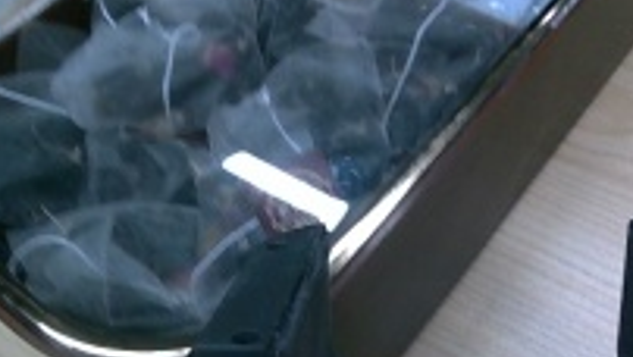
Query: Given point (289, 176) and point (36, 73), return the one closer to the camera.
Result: Point (289, 176)
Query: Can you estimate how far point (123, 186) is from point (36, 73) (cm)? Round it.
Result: 4cm
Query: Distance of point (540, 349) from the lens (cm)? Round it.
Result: 17cm
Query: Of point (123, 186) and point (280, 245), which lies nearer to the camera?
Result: Point (280, 245)
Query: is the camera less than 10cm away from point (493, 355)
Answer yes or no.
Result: No
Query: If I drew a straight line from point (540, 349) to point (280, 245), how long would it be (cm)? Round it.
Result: 11cm
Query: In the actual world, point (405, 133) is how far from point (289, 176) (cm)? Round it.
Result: 3cm
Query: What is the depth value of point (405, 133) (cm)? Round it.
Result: 17cm
